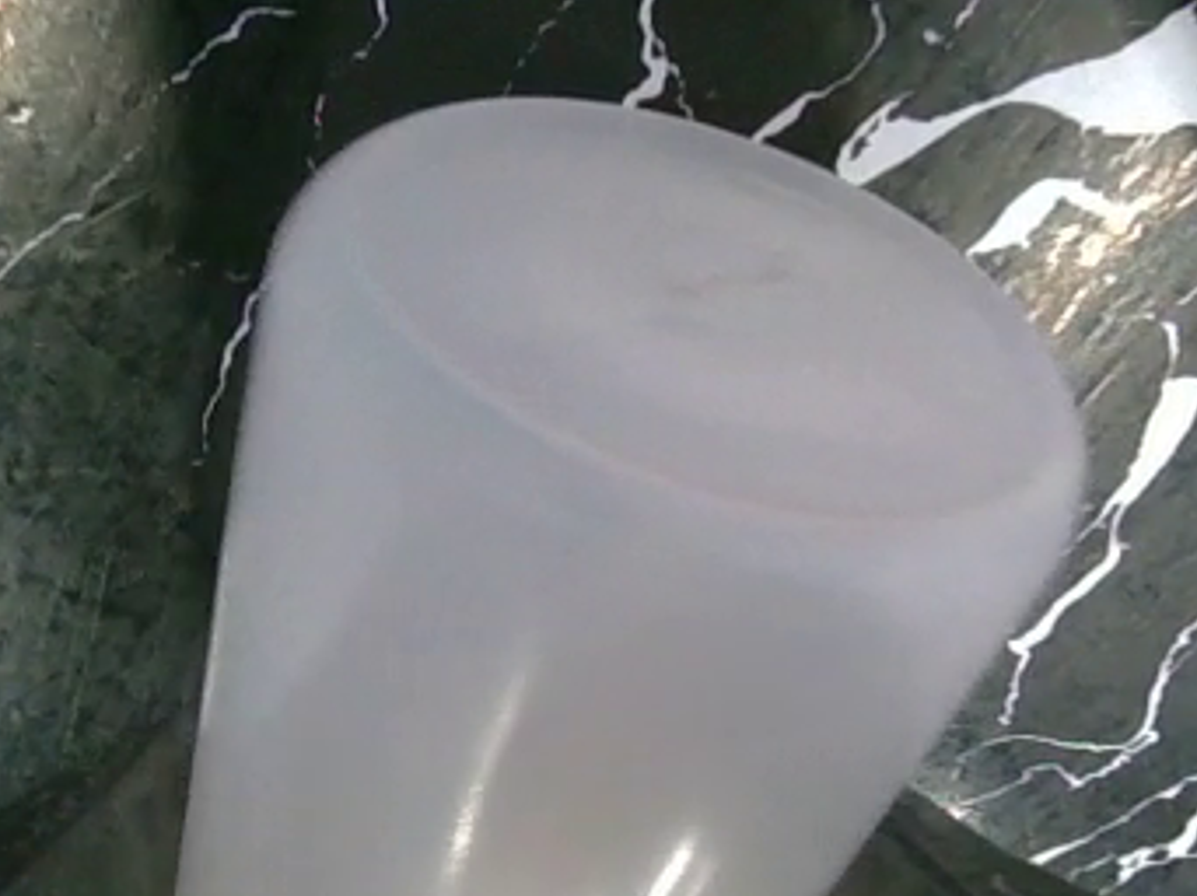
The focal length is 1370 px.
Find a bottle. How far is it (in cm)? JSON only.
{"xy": [656, 484], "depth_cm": 7.6}
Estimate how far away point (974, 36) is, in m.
0.113
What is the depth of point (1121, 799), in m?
0.183
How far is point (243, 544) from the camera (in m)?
0.098
